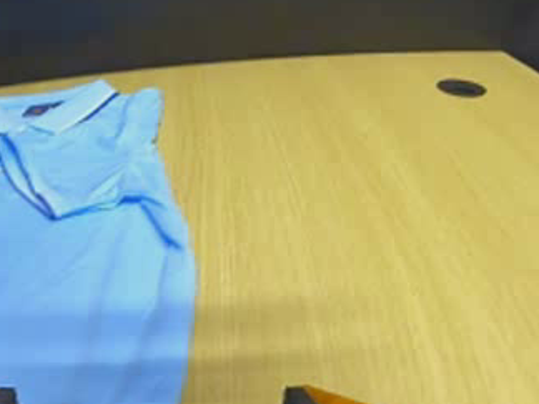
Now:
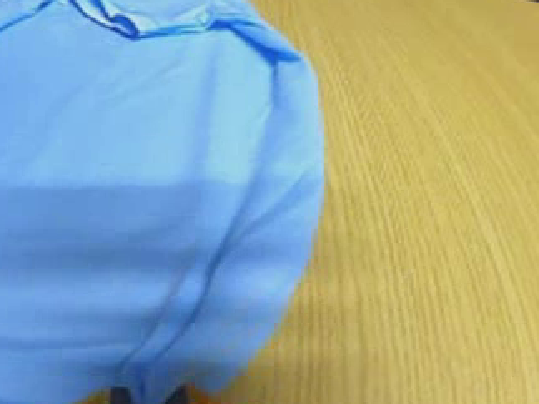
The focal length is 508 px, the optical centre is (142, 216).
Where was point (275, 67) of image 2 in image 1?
[166, 254]
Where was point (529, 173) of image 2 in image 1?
[407, 334]
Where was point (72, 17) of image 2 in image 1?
[4, 190]
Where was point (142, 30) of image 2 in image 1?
[59, 212]
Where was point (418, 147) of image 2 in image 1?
[285, 327]
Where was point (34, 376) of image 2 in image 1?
out of view
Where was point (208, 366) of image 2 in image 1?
out of view
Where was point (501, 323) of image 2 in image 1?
out of view
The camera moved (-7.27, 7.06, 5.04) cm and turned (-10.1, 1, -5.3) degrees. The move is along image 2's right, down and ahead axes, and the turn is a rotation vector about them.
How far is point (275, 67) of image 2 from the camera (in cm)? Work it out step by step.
In image 1: (166, 254)
Lens distortion: too large to triangulate
Estimated depth ≈ 29.6 cm
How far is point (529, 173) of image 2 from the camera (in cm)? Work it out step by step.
In image 1: (407, 334)
Lens distortion: too large to triangulate
Estimated depth ≈ 21.0 cm
